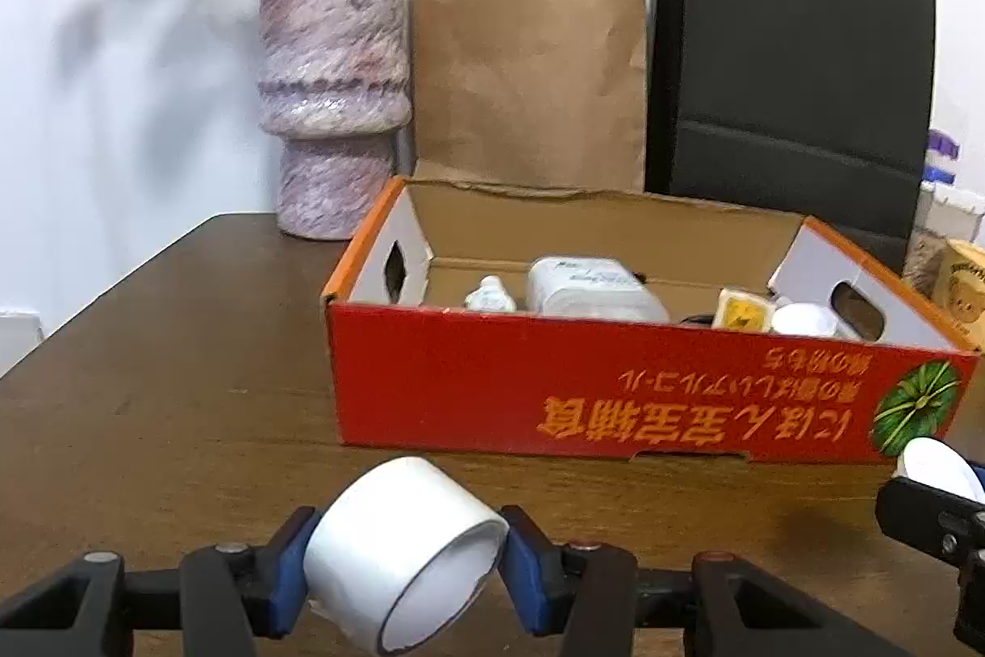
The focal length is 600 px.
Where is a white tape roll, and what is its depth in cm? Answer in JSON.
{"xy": [402, 552], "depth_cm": 11.8}
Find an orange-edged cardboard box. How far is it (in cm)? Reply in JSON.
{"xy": [424, 374], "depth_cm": 24.1}
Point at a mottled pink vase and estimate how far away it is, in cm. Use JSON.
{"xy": [335, 71], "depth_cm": 42.7}
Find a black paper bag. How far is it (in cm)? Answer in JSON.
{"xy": [792, 49], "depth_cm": 36.0}
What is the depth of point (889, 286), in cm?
28.8
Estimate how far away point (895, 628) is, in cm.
16.0
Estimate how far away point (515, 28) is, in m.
0.446
